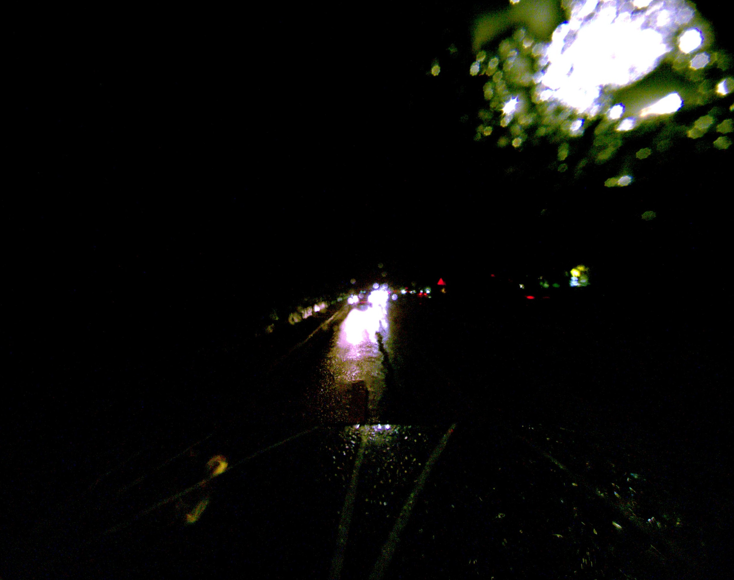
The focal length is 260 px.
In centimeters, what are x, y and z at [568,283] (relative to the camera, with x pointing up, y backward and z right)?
(238, -6308, 4898)

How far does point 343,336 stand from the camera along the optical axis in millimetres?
9523

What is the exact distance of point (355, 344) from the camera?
8.03 m

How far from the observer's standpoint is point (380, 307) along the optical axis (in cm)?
2280

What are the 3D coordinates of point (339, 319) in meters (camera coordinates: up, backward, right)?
(-1.53, -14.82, -1.67)

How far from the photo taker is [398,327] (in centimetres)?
1136

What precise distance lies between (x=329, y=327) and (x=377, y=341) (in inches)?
154

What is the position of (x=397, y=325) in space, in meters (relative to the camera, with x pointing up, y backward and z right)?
(-1.48, -11.60, 1.32)

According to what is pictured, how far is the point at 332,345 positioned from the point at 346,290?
3249 centimetres

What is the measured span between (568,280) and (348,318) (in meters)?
69.8

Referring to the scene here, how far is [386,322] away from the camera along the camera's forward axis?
1302 centimetres

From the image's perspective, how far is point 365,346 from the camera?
7714 millimetres

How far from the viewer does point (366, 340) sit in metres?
8.56

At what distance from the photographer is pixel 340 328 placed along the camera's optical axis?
37.7 ft

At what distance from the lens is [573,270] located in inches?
2706
